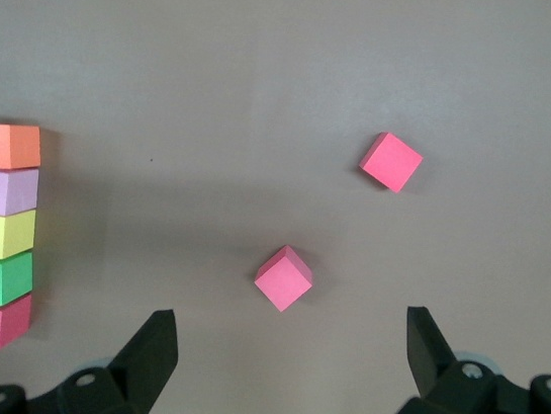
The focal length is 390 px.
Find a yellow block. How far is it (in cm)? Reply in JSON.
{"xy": [13, 232], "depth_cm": 55.7}
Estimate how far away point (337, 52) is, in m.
0.579
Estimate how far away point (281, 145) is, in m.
0.591
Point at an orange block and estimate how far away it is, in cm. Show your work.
Location: (15, 143)
Edges: (16, 126), (16, 168)
Apparent size = 168 - 126 = 42 px
Actual size ≈ 5.9 cm
Depth = focal length × actual size / apparent size = 390 × 5.9 / 42 = 54.8 cm
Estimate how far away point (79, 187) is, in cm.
59.5
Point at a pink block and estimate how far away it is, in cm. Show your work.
Location: (285, 277)
Edges: (268, 260), (300, 296)
Apparent size = √((300 - 268)² + (296 - 260)²) = 48 px
Actual size ≈ 6.9 cm
Depth = focal length × actual size / apparent size = 390 × 6.9 / 48 = 56.1 cm
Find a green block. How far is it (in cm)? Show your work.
Location: (13, 271)
Edges: (12, 256), (12, 300)
Apparent size = 300 - 256 = 44 px
Actual size ≈ 6.5 cm
Depth = focal length × actual size / apparent size = 390 × 6.5 / 44 = 57.6 cm
